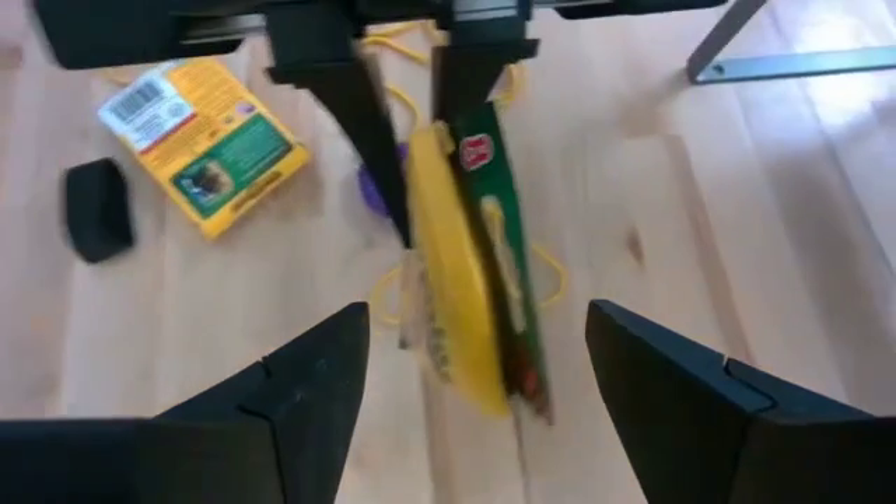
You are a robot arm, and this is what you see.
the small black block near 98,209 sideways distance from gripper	Left by 18.6cm
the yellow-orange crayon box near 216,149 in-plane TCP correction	Left by 13.8cm, up by 1.9cm
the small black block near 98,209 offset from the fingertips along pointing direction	12.5cm
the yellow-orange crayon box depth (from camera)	25.3cm
